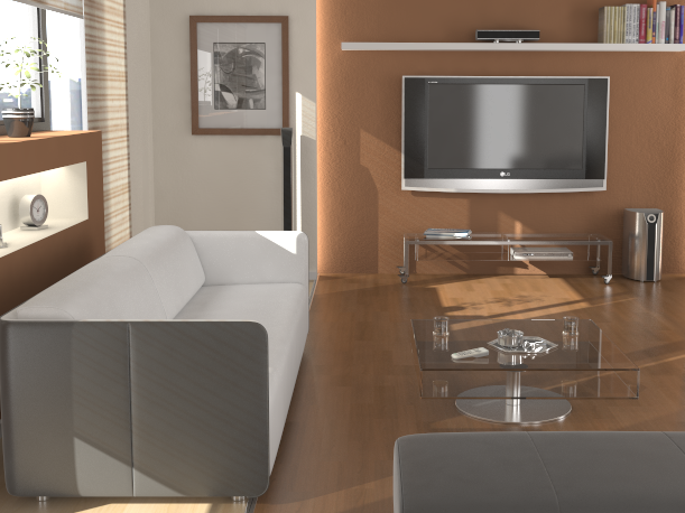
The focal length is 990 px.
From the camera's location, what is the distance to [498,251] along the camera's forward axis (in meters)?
7.85

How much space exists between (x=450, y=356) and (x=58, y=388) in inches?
65.2

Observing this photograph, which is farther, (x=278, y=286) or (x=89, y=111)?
(x=89, y=111)

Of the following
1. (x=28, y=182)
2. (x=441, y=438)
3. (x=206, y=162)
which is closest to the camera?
(x=441, y=438)

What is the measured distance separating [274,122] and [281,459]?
4008 millimetres

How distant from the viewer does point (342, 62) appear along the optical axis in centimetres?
764

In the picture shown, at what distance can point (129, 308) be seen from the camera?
3962 mm

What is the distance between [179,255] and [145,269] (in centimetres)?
64

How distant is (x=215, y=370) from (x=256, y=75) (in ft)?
14.5

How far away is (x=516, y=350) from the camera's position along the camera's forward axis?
435cm

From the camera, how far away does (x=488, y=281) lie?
755 centimetres

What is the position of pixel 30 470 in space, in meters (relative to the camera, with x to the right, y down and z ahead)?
(-1.05, 0.72, 3.43)

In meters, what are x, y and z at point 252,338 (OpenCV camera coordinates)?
(-0.30, 0.27, 3.34)

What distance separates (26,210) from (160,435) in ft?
6.66

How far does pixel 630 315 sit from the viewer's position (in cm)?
638

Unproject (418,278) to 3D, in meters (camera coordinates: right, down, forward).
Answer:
(0.59, 0.17, 7.69)

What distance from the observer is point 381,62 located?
7.63 m

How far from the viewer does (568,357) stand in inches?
166

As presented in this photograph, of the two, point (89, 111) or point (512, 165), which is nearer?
point (89, 111)

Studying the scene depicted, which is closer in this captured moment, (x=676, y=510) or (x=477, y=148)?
(x=676, y=510)

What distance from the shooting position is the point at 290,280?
551cm

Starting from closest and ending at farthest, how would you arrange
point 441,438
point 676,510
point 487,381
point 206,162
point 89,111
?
point 676,510, point 441,438, point 487,381, point 89,111, point 206,162

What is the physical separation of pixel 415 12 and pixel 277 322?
3822mm
